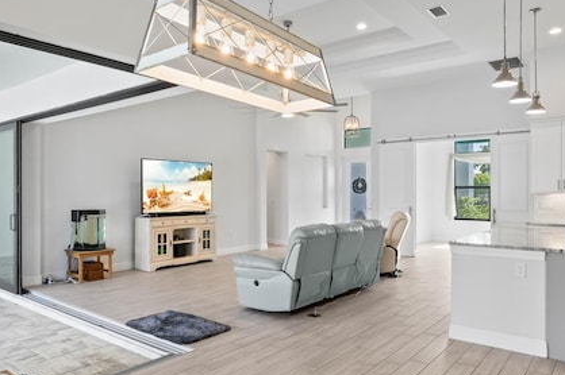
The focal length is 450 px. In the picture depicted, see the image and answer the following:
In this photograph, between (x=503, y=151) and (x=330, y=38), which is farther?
(x=503, y=151)

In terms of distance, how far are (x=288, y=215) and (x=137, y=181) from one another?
4.27 meters

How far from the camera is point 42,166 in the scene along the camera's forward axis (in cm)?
653

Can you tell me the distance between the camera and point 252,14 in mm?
2201

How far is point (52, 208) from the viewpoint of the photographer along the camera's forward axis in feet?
22.0

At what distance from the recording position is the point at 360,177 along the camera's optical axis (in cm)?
1203

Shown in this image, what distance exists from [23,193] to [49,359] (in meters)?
3.46

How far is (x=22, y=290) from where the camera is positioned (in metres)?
5.94

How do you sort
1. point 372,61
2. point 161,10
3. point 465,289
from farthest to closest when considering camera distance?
point 372,61
point 465,289
point 161,10

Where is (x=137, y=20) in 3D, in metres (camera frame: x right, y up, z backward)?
(-1.10, 1.25, -3.39)

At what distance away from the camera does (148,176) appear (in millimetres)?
7680

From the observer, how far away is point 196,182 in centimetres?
855

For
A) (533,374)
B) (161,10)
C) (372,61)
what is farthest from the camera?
(372,61)

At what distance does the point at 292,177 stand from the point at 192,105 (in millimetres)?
3357

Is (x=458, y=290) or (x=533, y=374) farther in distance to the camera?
(x=458, y=290)

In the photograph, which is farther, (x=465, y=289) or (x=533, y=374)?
(x=465, y=289)

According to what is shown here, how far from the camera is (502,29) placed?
5.90 m

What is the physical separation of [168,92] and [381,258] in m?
4.21

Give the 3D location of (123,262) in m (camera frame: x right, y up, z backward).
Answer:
(-2.74, -1.30, -7.58)

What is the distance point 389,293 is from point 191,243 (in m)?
3.93

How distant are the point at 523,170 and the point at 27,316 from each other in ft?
25.4

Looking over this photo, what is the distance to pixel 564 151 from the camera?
6.94 meters

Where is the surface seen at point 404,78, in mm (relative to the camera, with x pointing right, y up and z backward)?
(2178, 1950, -8456)
